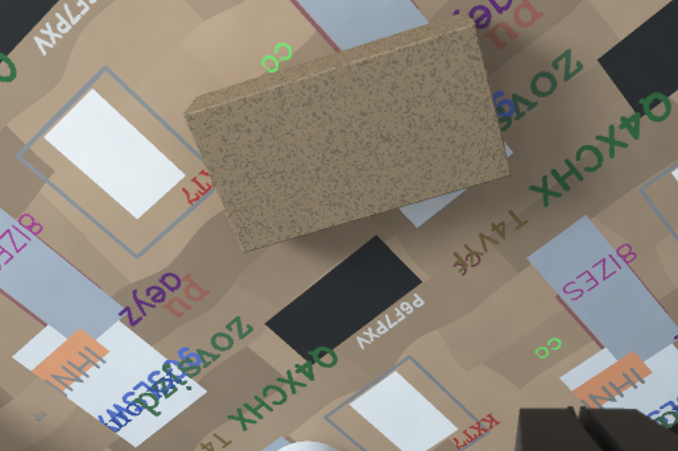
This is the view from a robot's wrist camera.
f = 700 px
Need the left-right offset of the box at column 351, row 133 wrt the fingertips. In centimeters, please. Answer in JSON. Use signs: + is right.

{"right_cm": -4.0}

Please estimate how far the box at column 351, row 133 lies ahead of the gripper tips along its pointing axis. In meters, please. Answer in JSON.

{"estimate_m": 0.222}

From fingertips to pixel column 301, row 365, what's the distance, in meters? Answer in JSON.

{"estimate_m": 0.317}

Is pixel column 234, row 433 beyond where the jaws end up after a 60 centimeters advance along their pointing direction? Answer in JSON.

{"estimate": false}

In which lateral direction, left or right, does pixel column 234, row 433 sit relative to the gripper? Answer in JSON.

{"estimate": "left"}

